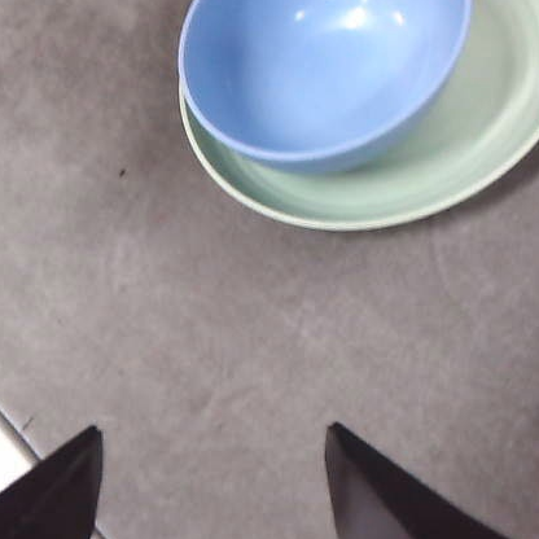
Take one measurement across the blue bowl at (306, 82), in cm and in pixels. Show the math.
True size ≈ 12.4 cm
Opposite edges: (182, 83), (443, 83)
Apparent size = 443 − 182 = 261 px
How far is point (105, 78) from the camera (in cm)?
38.8
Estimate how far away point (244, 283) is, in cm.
31.5
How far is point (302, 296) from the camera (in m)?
0.302
